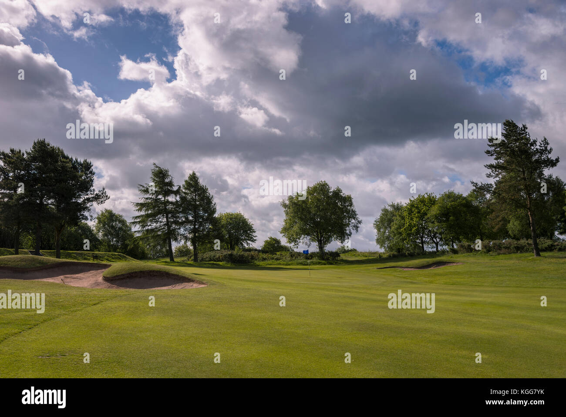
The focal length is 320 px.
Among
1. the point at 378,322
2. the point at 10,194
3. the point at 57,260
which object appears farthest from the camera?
the point at 10,194

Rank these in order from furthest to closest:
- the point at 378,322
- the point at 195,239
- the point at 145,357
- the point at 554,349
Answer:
1. the point at 195,239
2. the point at 378,322
3. the point at 554,349
4. the point at 145,357

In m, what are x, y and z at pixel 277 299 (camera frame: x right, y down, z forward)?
(-0.28, 4.33, 15.32)

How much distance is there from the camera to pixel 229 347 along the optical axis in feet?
26.2

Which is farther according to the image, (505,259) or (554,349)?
(505,259)

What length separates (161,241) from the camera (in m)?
61.2

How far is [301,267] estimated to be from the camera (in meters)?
56.4

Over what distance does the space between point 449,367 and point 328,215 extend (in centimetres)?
6656

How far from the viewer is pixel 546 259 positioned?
3816 cm

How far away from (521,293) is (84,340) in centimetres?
2639

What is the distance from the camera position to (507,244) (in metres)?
51.2

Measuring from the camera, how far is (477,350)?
28.1ft

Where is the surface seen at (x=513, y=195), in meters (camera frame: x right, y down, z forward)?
(31.70, -1.80, 44.25)

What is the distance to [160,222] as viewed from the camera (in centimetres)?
6172

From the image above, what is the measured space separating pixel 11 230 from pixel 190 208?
2972 centimetres

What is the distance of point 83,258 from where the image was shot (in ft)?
166

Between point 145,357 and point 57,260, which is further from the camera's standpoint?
point 57,260

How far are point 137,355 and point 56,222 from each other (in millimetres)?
45023

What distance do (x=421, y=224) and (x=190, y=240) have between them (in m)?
54.1

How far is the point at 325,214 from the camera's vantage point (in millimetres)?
73625

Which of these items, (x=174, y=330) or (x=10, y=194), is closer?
(x=174, y=330)

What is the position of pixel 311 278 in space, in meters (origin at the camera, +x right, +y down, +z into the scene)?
(2.86, 6.92, 31.78)
